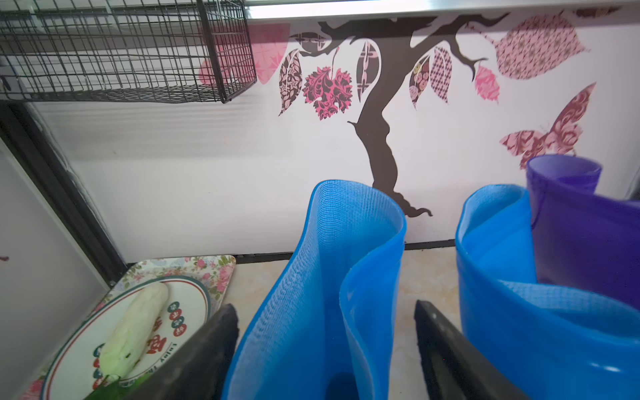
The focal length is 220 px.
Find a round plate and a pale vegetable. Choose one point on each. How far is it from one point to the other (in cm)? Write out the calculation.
Round plate: pixel (74, 377), depth ≈ 28.9 cm
Pale vegetable: pixel (123, 349), depth ≈ 29.4 cm
Gap in the image plane ≈ 6.6 cm
Depth gap = 29.4 − 28.9 = 0.5 cm
Distance = √(gap in the image plane² + depth gap²) = √(6.6² + 0.5²) = 6.6 cm
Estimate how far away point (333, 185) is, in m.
0.174
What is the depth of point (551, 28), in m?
0.367
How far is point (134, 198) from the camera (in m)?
0.467
